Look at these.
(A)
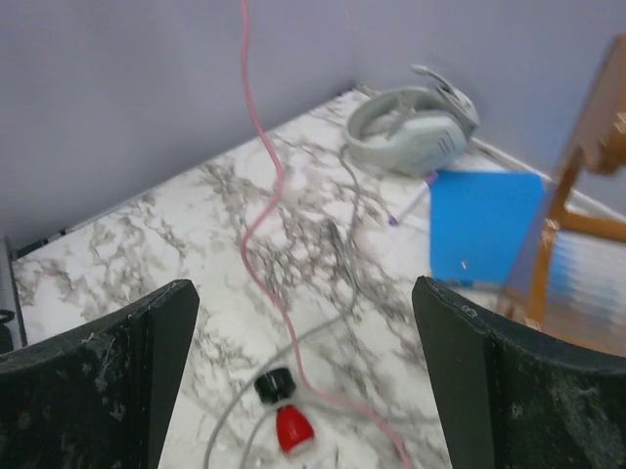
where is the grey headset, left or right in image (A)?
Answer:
right
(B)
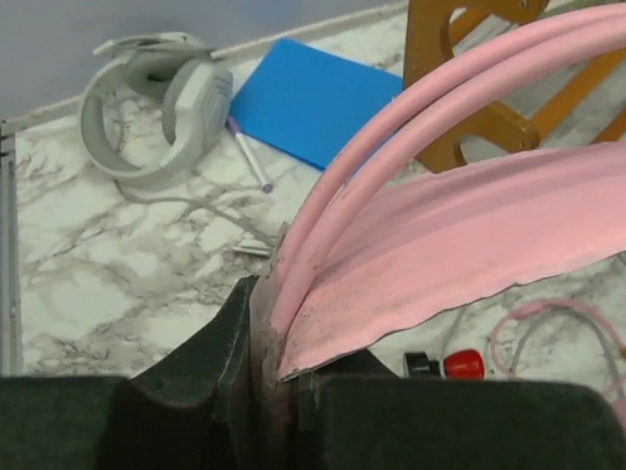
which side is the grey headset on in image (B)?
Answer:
left
